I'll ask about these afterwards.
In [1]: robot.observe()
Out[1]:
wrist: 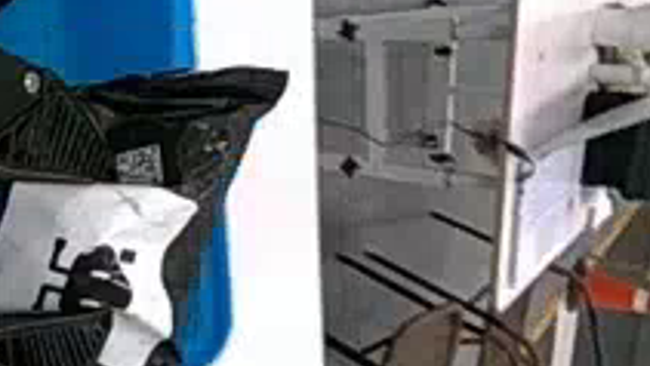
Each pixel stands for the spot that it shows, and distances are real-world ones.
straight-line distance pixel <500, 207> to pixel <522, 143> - 0.11 m
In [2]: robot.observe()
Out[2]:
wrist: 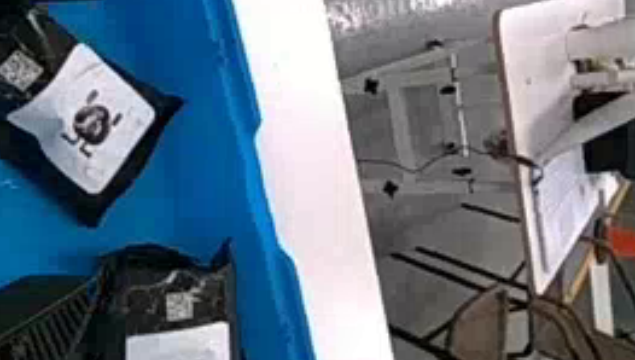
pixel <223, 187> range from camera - 0.32 m
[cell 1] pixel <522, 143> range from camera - 1.13 m
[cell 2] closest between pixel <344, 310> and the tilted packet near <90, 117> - The tilted packet near <90, 117>
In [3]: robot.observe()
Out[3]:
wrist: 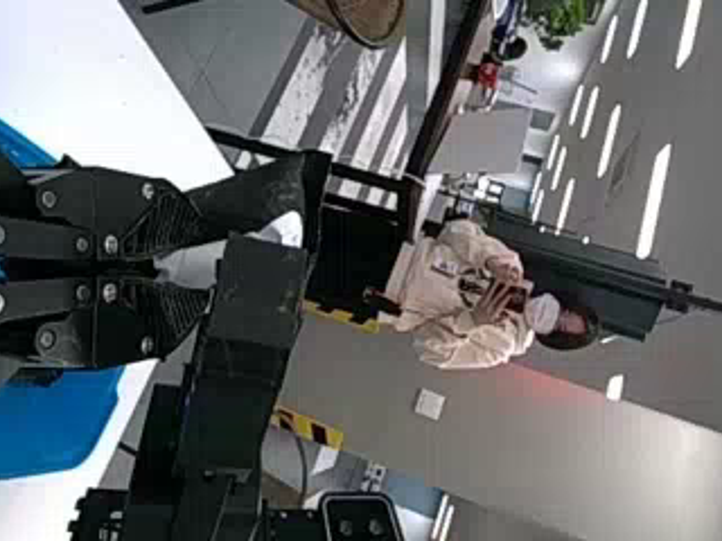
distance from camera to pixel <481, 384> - 2.36 m
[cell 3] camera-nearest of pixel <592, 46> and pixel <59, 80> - Pixel <59, 80>
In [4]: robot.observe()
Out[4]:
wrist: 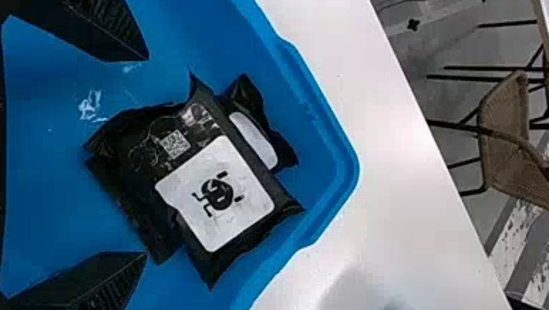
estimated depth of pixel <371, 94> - 0.37 m
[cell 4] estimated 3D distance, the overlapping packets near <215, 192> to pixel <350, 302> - 0.25 m
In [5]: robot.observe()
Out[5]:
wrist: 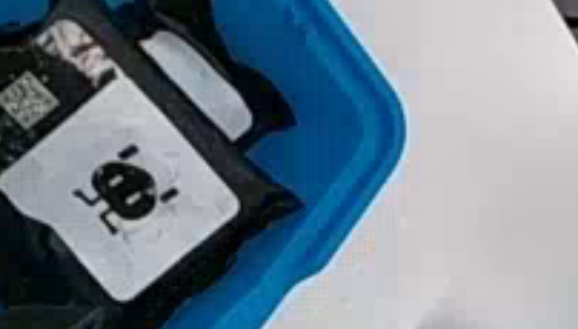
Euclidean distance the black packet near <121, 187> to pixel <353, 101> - 0.09 m
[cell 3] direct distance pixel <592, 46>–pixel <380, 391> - 9.49 m
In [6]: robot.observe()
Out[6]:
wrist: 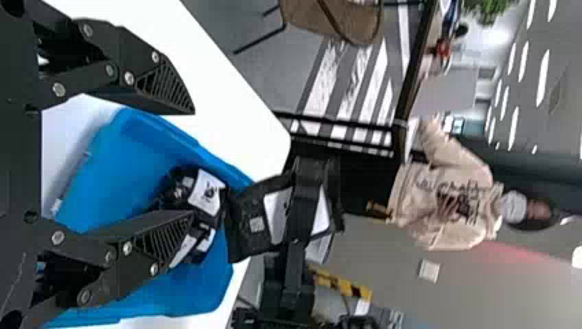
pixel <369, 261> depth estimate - 2.30 m
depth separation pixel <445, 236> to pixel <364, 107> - 2.65 m
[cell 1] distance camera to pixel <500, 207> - 1.13 m
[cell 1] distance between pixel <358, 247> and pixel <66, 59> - 1.89 m
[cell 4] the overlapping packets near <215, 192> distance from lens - 0.20 m
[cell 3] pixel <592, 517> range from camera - 2.13 m
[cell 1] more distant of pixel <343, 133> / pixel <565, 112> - Pixel <343, 133>
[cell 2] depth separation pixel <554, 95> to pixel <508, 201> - 1.71 m
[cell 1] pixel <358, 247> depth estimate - 2.19 m
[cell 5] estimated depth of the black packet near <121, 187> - 0.22 m
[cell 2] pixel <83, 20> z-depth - 0.29 m
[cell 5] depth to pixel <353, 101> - 0.25 m
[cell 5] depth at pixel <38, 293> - 0.24 m
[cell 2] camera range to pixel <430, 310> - 2.31 m
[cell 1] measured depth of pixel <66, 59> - 0.34 m
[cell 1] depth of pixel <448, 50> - 1.23 m
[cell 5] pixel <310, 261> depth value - 0.24 m
